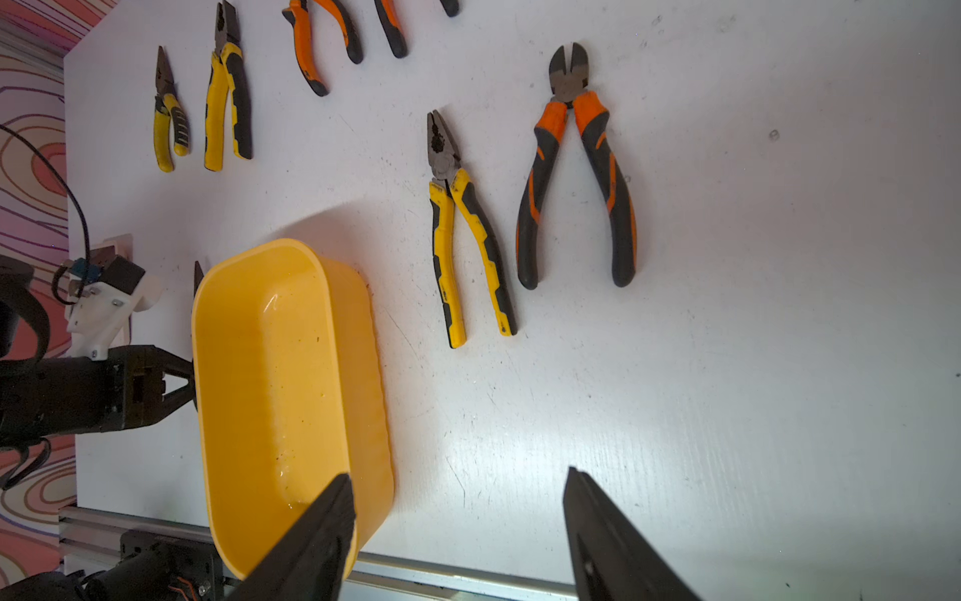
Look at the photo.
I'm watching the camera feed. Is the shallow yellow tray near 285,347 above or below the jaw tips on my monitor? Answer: Above
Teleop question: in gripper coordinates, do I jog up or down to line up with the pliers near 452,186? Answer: up
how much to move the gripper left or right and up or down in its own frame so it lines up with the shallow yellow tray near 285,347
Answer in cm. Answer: 18.8 left, 10.5 down
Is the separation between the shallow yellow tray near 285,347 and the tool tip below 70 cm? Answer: Yes
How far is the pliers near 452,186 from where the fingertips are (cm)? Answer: 21.1
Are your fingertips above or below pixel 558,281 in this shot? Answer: Below
